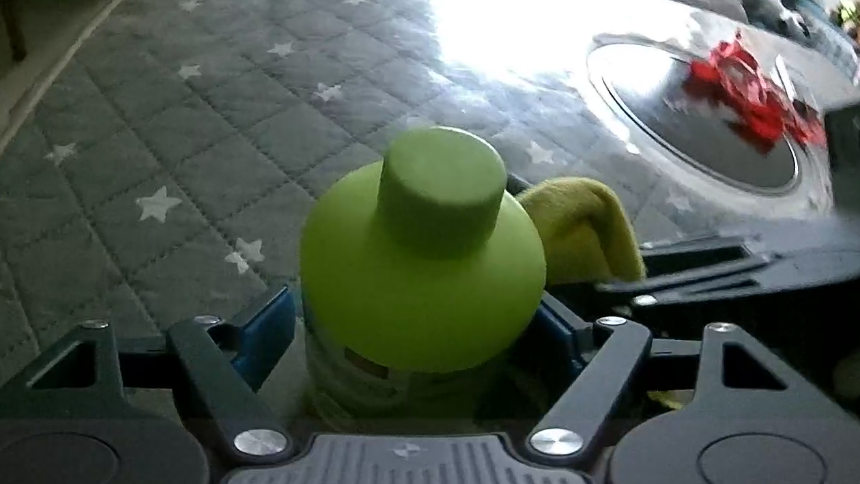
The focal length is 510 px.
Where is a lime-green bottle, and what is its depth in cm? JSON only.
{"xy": [424, 270], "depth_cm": 10.3}
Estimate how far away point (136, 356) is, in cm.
7.9
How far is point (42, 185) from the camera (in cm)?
22.9
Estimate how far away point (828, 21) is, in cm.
176.0
